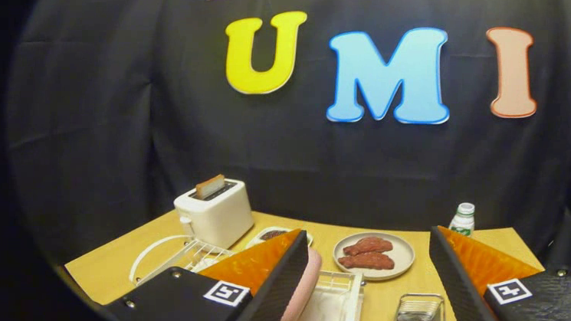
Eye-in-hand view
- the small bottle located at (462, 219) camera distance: 413 mm.
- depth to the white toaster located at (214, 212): 610 mm.
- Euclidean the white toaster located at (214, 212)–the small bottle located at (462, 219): 569 mm.
